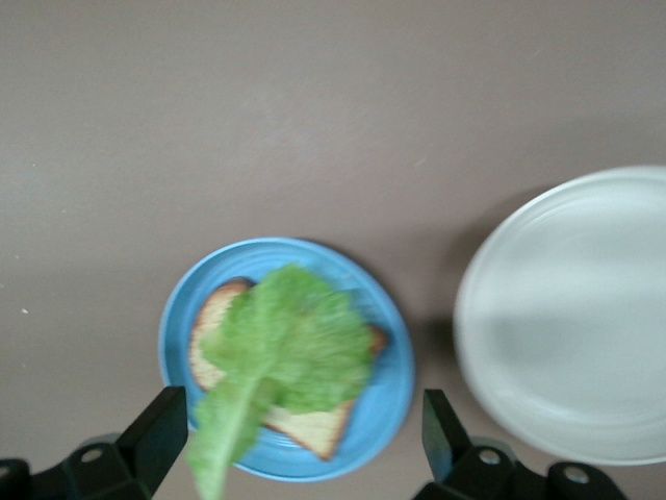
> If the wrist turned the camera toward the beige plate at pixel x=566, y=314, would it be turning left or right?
Right
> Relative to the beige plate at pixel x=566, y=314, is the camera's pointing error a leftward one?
Yes
